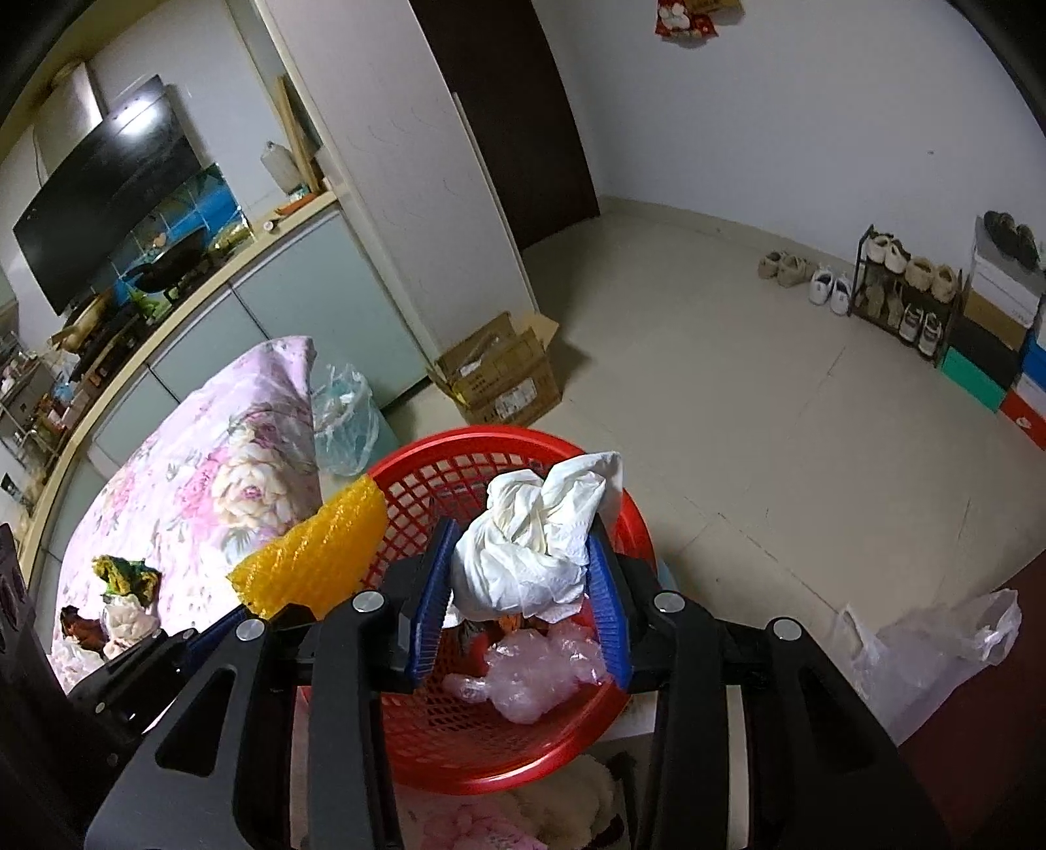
I'm about to grab the cardboard box at pixel (499, 379). How wide is it? No need to be exact. Tell me briefly. -> Something like 283 mm.
which of the cardboard box at pixel (499, 379) and the red basket does the camera see from farther away
Tell me briefly. -> The cardboard box, by depth.
